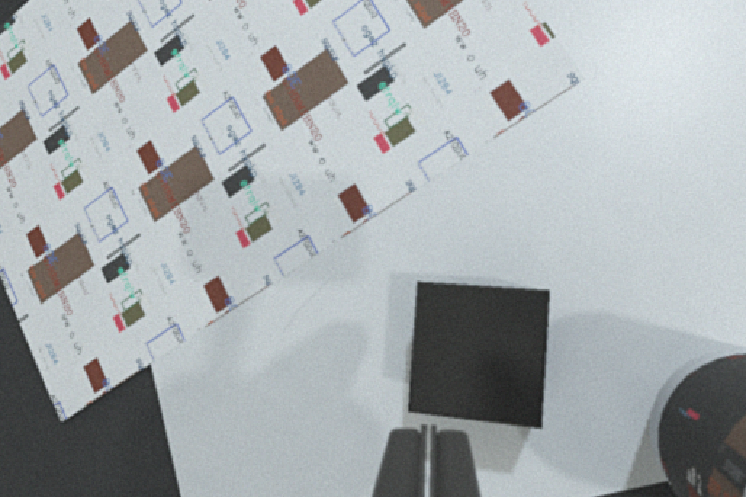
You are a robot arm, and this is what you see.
Aligning the TCP with the sheet of paper near (227, 118) requires a shift to the left.
In the left-right direction, the cube near (479, 353) is displaced from the claw by 16 mm to the right.
The side-to-side move that centers the gripper on point (354, 275) is 35 mm to the left.
The distance separating point (539, 362) from the fingertips is 72 mm.
In the wrist camera image, the vertical offset of the sheet of paper near (227, 118) from the gripper's pointing line is 43 mm up.
The sheet of paper near (227, 118) has a depth from the camera of 244 mm.
